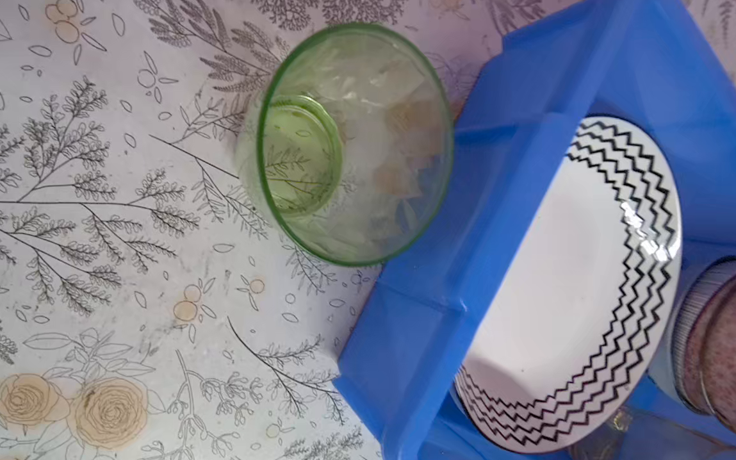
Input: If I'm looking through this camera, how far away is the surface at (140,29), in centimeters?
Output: Roughly 20.4 cm from the viewpoint.
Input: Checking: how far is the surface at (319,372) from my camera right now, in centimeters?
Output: 27.3 cm.
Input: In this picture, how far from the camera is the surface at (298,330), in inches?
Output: I'd estimate 10.3 in.
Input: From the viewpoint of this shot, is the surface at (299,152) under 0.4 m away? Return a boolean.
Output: true
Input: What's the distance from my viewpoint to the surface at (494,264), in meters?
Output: The surface at (494,264) sits about 0.197 m away.
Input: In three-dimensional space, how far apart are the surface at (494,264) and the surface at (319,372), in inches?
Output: About 5.3 in, straight-line.
